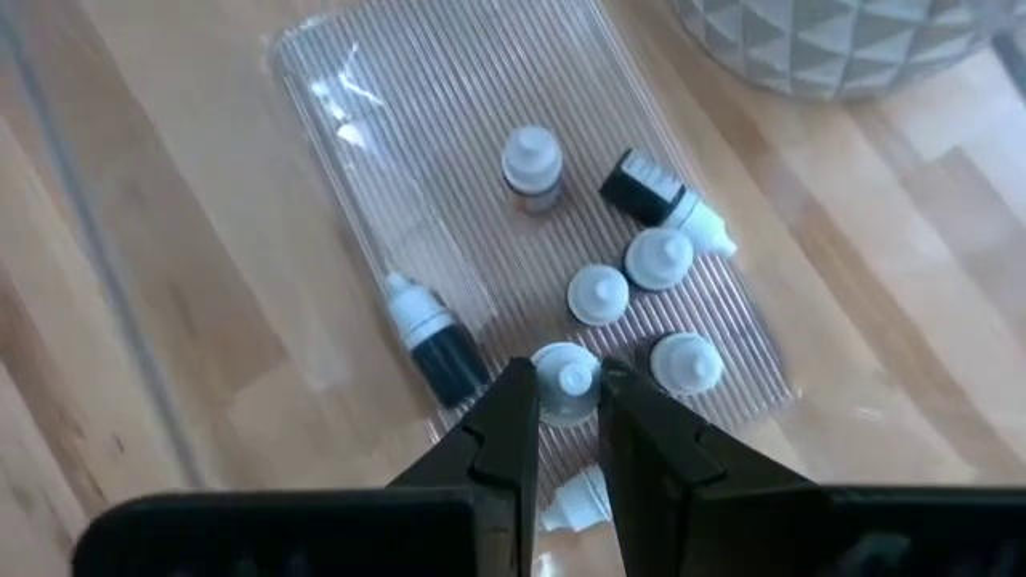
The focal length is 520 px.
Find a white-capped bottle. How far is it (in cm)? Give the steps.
Location: (643, 189)
Edges: (614, 169), (734, 252)
Size in the image = √((734 − 614)² + (252 − 169)²) = 146 px
Real size ≈ 5.1 cm
Distance from the camera = focal length × real size ÷ size in the image = 520 × 5.1 ÷ 146 = 18.2 cm
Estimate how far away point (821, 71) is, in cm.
16.5
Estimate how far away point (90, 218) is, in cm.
19.1
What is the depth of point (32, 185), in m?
0.192
